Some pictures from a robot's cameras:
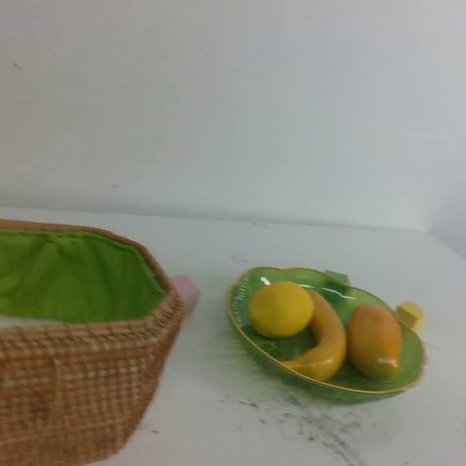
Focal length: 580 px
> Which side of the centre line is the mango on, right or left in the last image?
right
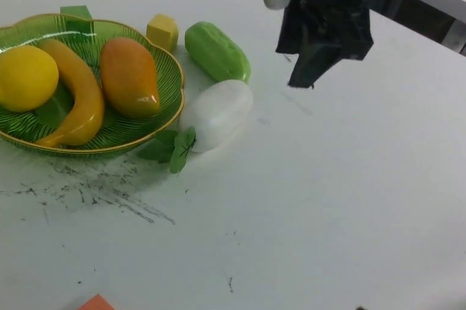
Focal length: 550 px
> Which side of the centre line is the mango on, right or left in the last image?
left
